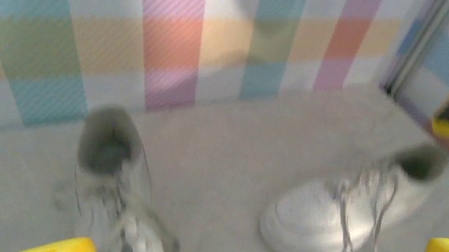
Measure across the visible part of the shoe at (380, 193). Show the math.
Physical size ≈ 28.1 cm
Opposite edges: (268, 245), (447, 162)
Apparent size = sqrt((447 - 268)^2 + (245 - 162)^2) = 197 px
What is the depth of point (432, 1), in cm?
67.5
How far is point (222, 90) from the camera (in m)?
0.597
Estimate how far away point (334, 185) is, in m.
0.427
